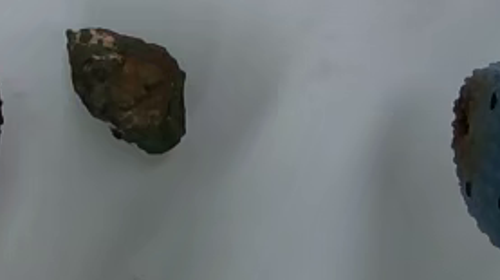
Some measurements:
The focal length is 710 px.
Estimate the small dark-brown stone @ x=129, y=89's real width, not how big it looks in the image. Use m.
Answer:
0.020 metres.
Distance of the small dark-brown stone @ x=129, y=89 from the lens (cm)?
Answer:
12.5 centimetres.
